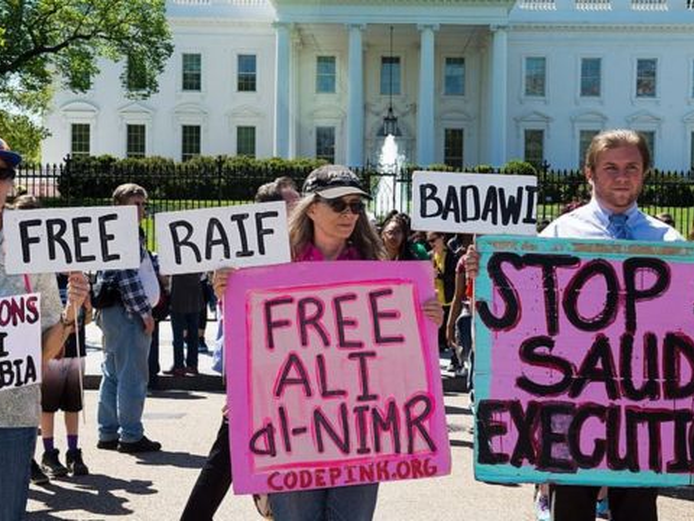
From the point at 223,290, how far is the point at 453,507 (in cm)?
284

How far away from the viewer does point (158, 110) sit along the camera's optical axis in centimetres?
5794

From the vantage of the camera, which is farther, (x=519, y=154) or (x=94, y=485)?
(x=519, y=154)

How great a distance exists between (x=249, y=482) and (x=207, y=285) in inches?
378

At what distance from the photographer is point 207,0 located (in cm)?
5762

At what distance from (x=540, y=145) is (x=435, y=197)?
53.8 metres

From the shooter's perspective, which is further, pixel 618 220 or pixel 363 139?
pixel 363 139

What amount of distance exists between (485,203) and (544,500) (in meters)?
1.58

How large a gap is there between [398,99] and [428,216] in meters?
51.8

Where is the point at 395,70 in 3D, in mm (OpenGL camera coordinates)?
(2538, 9960, -56911)

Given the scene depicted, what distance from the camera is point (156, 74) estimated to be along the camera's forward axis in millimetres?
55088

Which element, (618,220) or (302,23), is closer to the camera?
(618,220)

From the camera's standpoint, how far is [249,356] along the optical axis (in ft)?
12.8

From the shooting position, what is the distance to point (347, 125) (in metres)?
53.4

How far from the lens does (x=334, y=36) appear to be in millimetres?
55511

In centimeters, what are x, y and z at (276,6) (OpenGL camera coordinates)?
(-337, 1219, -5226)

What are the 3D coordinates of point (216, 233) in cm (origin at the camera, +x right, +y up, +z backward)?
(-50, 10, -418)

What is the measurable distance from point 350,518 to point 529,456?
0.67m

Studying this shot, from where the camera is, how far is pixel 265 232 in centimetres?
409

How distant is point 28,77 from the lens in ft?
139

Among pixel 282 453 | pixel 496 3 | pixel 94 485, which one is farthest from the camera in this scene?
pixel 496 3

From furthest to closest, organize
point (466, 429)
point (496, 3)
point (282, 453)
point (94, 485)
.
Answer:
point (496, 3), point (466, 429), point (94, 485), point (282, 453)

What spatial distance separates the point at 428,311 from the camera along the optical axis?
12.8ft
